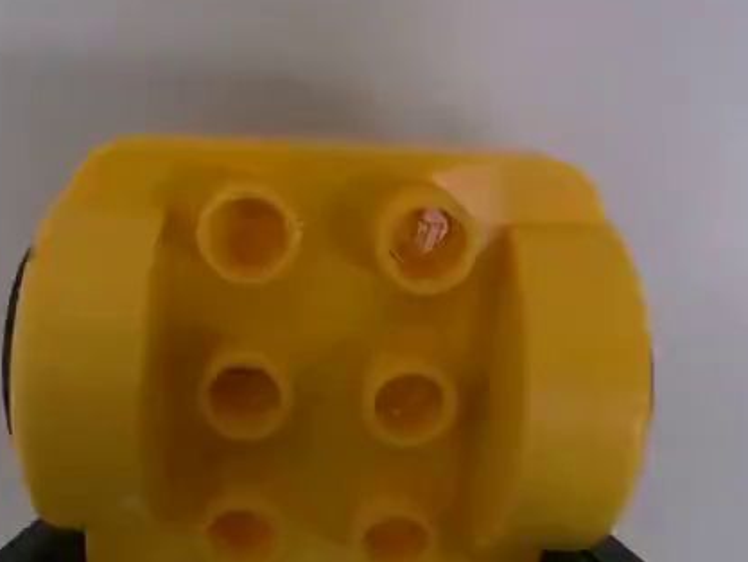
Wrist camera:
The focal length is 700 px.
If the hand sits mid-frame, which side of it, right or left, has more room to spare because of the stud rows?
right
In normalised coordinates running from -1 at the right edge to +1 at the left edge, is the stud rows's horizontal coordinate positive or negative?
positive
